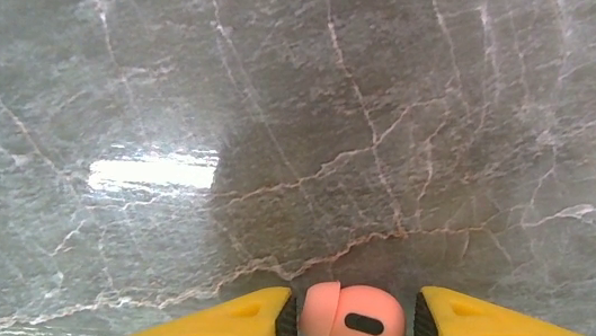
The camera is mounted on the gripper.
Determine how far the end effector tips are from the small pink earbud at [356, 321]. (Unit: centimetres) 0.7cm, roughly.
